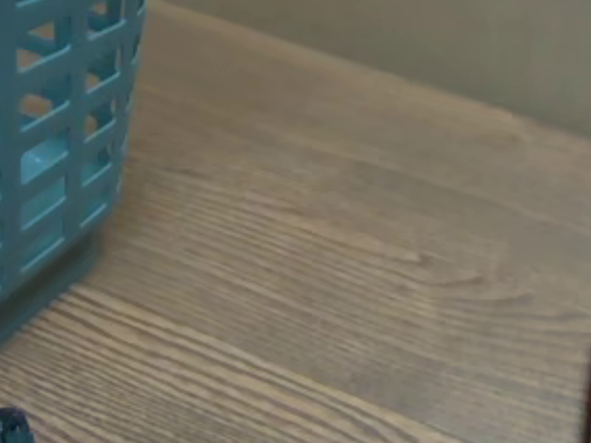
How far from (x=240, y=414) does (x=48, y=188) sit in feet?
0.401

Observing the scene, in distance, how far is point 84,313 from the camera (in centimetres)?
33.7

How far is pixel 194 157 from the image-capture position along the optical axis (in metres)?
0.462

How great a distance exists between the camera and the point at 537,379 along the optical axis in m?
0.334

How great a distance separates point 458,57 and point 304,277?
0.332m

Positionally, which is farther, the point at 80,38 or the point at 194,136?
the point at 194,136

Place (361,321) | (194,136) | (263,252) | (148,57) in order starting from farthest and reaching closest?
1. (148,57)
2. (194,136)
3. (263,252)
4. (361,321)

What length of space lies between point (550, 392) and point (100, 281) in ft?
0.766

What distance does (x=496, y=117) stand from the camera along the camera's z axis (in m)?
0.585

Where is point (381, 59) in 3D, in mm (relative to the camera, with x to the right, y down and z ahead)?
(85, -157, 648)

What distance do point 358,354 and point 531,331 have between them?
0.103 metres

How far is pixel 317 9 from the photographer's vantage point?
25.75 inches

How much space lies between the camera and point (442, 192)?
0.470m

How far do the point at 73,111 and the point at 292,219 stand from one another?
179mm

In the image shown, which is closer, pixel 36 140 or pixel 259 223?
pixel 36 140

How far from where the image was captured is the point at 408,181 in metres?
0.474

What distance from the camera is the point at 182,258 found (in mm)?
377

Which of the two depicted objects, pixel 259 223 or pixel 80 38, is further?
pixel 259 223

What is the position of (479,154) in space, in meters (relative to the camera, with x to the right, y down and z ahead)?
(0.146, -0.053, 0.521)

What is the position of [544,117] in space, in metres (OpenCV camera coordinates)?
(0.230, -0.096, 0.600)

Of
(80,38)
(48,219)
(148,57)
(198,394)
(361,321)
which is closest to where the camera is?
(80,38)

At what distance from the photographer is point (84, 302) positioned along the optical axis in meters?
0.342

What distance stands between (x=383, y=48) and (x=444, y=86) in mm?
69
